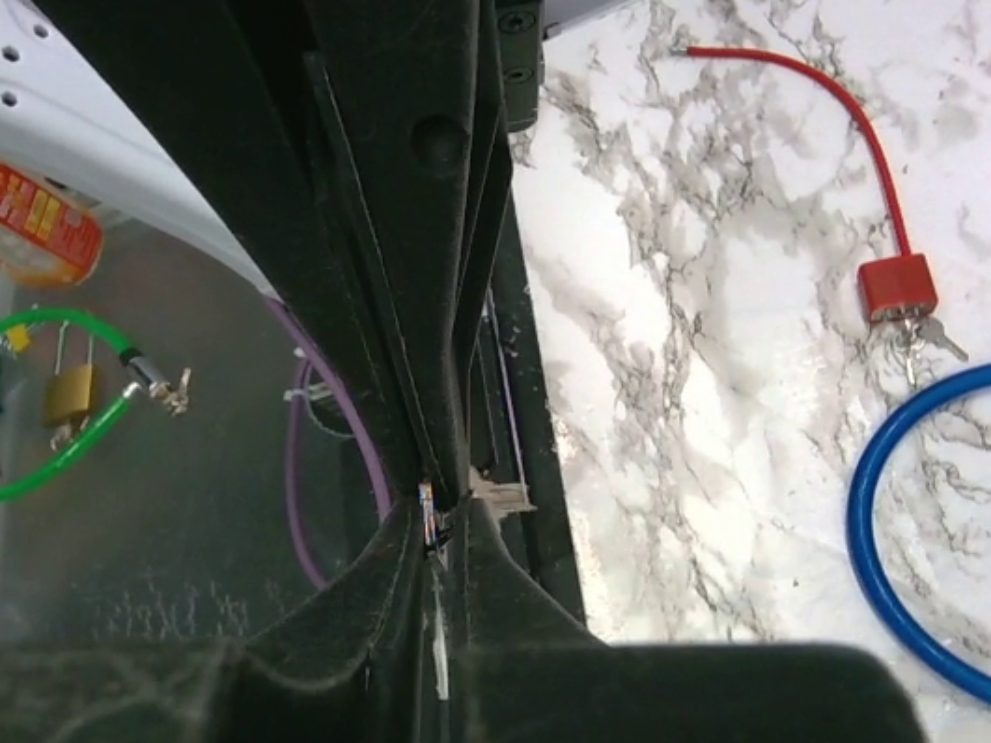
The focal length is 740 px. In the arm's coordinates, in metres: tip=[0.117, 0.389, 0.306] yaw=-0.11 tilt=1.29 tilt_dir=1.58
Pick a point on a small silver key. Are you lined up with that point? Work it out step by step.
Small silver key: at (932, 333)
Where the gripper would land if it went straight down: (666, 642)
Offset right in the picture ≈ 0.161 m
Offset up in the picture ≈ 0.153 m
Picture right, in the arm's axes = (cos(yaw), sin(yaw)) = (cos(-0.11), sin(-0.11)) = (0.994, -0.110)
Picture up, in the arm's axes = (-sin(yaw), cos(yaw)) = (0.110, 0.994)
Move = offset right · picture right + offset up · picture up = 0.161 · (0.994, -0.110) + 0.153 · (0.110, 0.994) = (0.177, 0.134) m
Goal = tip + move = (0.117, 0.389) + (0.177, 0.134) = (0.294, 0.523) m
Distance to move = √(0.177² + 0.134²) = 0.222 m
Lined up (within 0.02 m)? 0.222 ≥ 0.02, so no
